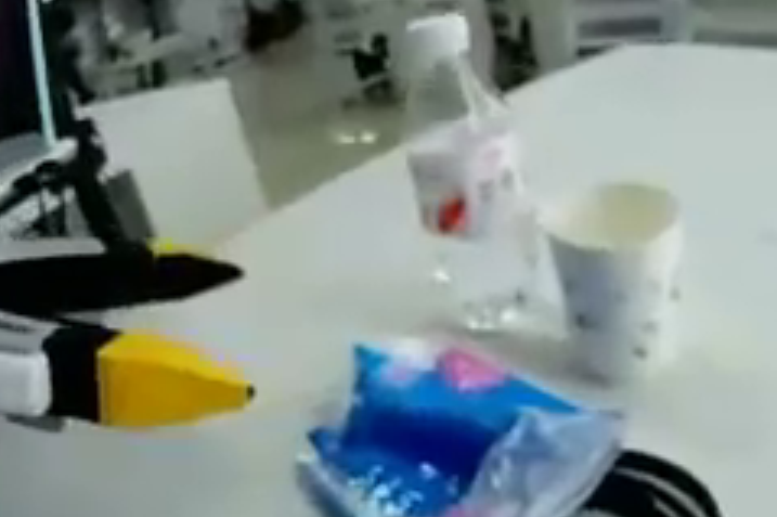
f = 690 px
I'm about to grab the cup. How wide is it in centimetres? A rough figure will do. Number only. 5
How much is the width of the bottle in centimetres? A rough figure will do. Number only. 5
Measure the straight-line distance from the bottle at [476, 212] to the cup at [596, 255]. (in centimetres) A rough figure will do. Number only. 9
